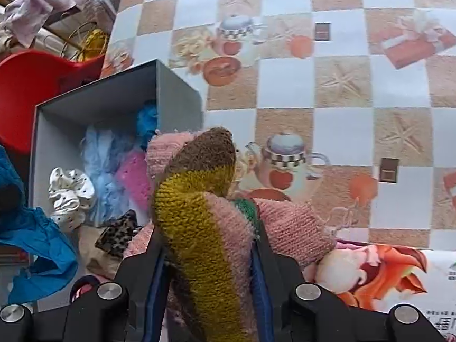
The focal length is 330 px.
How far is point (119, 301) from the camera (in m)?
0.073
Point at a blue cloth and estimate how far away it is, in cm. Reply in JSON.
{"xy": [25, 227], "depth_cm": 22.2}
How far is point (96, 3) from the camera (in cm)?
101.4
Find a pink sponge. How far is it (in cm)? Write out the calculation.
Position in the image: (131, 174)
Edges: (127, 153), (141, 211)
Apparent size = √((141 - 127)² + (211 - 153)²) = 60 px
True size ≈ 7.6 cm
Depth = focal length · true size / apparent size = 330 · 7.6 / 60 = 41.8 cm
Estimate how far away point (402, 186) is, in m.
0.282
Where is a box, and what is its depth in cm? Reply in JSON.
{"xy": [107, 102], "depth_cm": 40.9}
